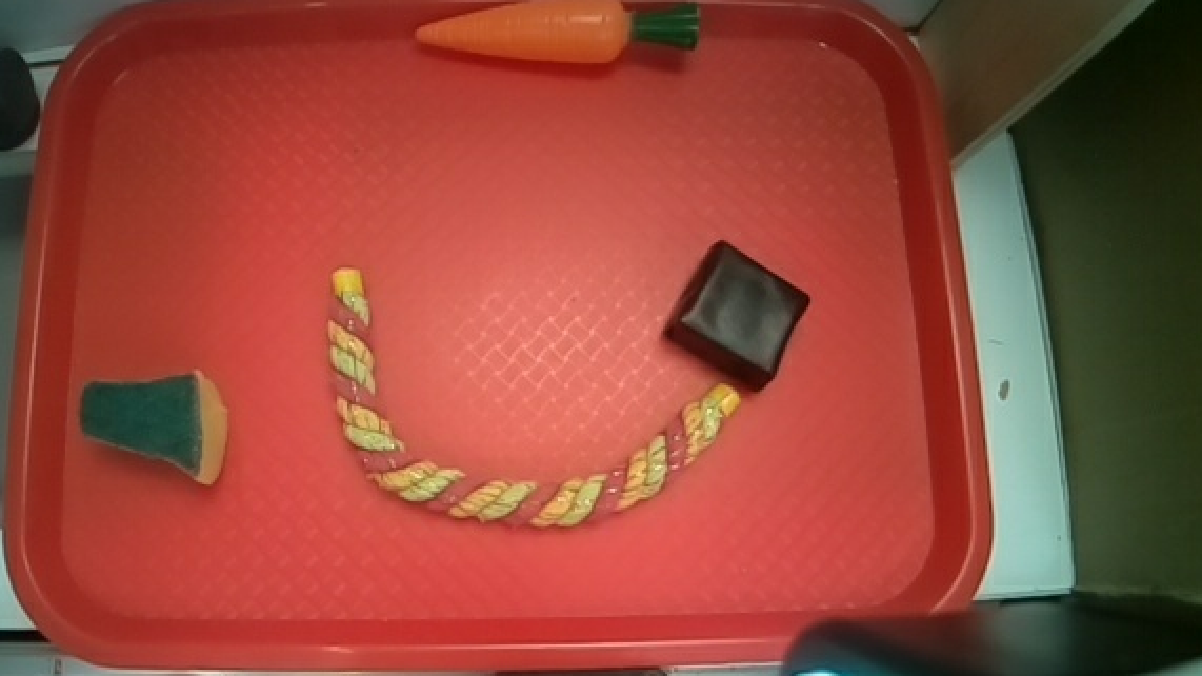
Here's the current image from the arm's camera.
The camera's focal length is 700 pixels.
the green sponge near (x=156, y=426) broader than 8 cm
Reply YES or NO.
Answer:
NO.
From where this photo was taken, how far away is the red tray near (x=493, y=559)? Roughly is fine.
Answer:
28 cm.
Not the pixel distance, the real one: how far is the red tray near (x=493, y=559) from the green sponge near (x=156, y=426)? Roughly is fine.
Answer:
14 cm.
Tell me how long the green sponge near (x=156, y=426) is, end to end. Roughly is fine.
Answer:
6 cm.
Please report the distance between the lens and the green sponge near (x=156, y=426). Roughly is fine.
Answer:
27 cm.
